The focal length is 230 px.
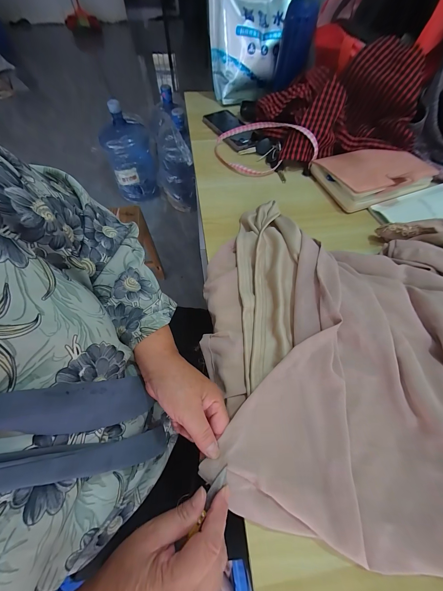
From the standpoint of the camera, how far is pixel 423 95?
46.8 cm

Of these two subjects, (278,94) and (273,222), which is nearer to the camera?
(273,222)

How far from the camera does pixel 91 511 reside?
199mm

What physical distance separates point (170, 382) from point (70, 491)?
0.347 feet

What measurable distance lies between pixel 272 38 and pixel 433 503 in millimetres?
889

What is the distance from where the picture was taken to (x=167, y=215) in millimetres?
1456

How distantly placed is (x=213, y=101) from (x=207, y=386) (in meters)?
0.764

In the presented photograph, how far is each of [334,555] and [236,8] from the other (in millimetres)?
957

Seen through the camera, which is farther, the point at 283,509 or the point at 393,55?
the point at 393,55

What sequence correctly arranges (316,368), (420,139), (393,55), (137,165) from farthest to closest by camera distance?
(137,165)
(420,139)
(393,55)
(316,368)

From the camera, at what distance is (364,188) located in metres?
0.420

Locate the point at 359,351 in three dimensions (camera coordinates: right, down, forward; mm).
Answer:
(185, 74, 305)

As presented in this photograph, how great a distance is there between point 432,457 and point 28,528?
0.372m

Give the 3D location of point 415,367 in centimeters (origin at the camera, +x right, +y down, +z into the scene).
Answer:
(24.5, 9.1, 28.7)

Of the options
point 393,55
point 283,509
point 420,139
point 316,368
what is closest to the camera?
point 283,509

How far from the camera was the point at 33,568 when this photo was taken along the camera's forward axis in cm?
14.9

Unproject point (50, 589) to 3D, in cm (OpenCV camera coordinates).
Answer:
(-12.6, 21.6, 16.8)

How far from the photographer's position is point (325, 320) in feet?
0.989

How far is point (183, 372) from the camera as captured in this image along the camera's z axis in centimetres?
24.4

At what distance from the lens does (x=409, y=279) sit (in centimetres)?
34.8

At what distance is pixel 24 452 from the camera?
0.147m

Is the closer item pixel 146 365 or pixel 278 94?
pixel 146 365

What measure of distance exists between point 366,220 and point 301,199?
0.132 meters
